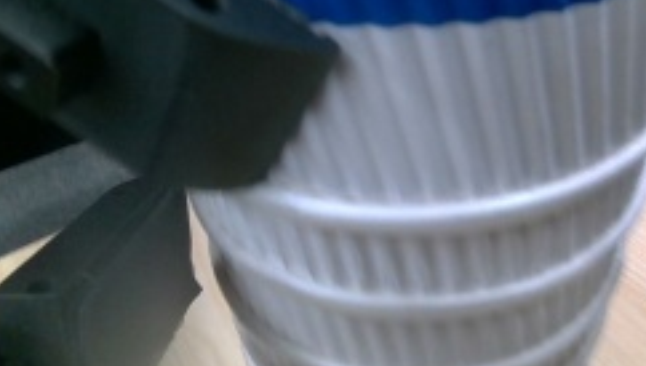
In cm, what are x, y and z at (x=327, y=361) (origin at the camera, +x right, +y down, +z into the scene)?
(0.1, 2.7, 8.8)

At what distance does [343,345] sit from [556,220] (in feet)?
0.11

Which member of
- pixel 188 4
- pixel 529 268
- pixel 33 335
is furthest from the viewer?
pixel 33 335

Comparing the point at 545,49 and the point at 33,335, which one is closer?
the point at 545,49

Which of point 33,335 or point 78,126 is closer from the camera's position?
point 78,126

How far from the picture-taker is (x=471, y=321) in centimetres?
6.4

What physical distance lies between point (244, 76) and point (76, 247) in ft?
0.19

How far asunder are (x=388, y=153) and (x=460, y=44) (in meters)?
0.01

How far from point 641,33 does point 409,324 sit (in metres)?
0.04

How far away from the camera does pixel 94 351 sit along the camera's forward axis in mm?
83

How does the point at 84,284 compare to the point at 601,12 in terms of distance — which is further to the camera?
the point at 84,284

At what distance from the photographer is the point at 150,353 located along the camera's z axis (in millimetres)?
98

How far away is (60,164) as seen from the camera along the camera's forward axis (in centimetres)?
145.0

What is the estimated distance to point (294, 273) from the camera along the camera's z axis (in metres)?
0.06

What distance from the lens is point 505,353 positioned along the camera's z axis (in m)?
0.09

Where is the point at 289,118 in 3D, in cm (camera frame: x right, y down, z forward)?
(-0.3, -0.5, 4.8)

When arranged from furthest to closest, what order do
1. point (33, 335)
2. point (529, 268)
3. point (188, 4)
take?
point (33, 335)
point (529, 268)
point (188, 4)

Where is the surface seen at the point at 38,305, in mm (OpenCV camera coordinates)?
(-37, 16, 79)

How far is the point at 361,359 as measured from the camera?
8.5cm

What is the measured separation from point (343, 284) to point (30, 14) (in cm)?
3.8

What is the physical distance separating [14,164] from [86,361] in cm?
152.3

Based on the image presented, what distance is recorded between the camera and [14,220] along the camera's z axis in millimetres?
1343

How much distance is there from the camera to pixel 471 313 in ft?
0.20
